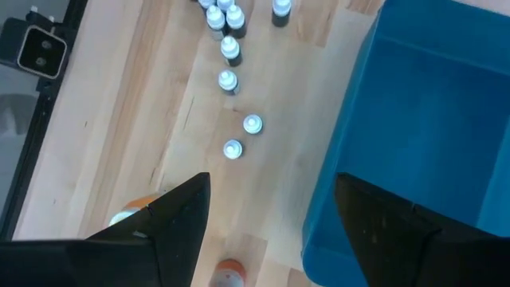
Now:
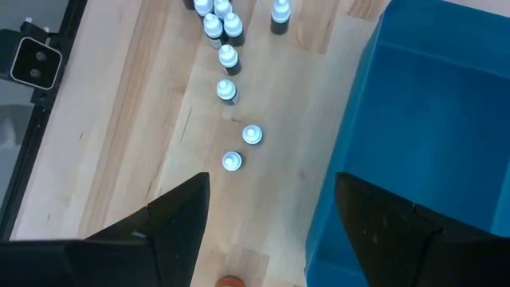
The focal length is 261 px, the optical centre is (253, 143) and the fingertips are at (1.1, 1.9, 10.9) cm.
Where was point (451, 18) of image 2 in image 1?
[449, 14]
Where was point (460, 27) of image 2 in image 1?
[457, 23]
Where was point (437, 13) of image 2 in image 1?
[436, 10]
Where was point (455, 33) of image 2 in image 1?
[452, 29]
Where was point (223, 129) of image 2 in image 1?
[224, 119]
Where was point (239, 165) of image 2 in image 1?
[240, 153]
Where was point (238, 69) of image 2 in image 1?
[239, 61]
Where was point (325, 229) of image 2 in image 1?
[321, 216]
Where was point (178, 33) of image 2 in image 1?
[181, 24]
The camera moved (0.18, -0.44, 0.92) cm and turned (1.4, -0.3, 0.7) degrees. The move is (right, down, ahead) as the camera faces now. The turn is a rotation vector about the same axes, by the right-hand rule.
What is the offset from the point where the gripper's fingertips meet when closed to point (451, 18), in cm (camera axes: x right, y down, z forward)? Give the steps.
Match in image 1: (449, 14)
Lens distortion: small
Corrected for the turn = (449, 14) rotated by (-1.4, 0.3, -0.7) degrees = (447, 19)
Parallax in x = 447 - 451 = -4 px, too small to triangulate
Estimated depth: about 21.5 cm
Right of the camera: about 16.6 cm
Down from the camera: about -10.4 cm
Offset = (right, down, depth) - fingertips = (16.6, -10.4, 21.5) - (1.1, 1.9, 10.9) = (15.5, -12.3, 10.6) cm
Would closing now pinch that exact spot? no
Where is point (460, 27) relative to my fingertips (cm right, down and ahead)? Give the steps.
Match in image 1: (457, 23)
Lens distortion: small
Corrected for the turn = (457, 23) rotated by (-1.4, 0.3, -0.7) degrees = (456, 28)
Parallax in x = 456 - 460 = -4 px, too small to triangulate
Estimated depth: about 22.1 cm
Right of the camera: about 17.8 cm
Down from the camera: about -9.9 cm
Offset = (right, down, depth) - fingertips = (17.8, -9.9, 22.1) - (1.1, 1.9, 10.9) = (16.7, -11.8, 11.2) cm
Would closing now pinch that exact spot? no
